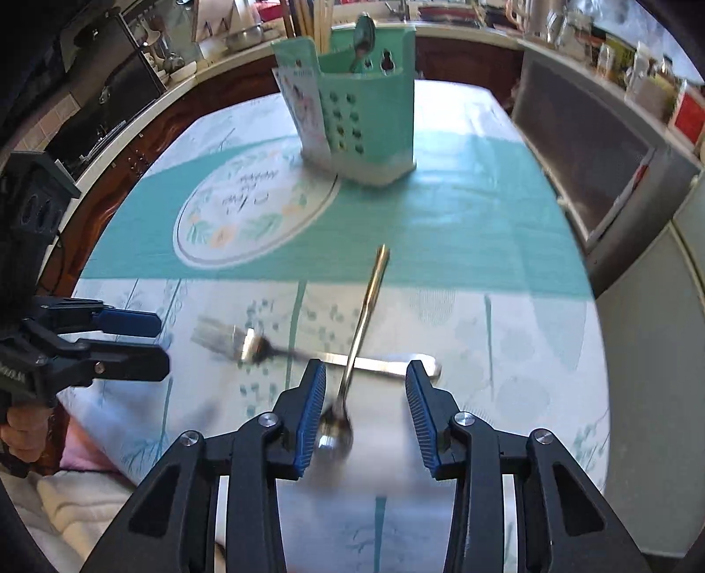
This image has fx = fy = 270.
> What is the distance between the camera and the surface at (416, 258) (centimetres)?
20 centimetres.
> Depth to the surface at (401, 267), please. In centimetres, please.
19 centimetres.
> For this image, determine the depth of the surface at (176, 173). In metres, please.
0.32 metres.
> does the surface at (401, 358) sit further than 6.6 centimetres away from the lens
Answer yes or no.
Yes.
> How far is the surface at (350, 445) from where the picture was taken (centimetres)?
14 centimetres.
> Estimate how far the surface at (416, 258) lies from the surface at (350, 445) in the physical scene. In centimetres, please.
13 centimetres.
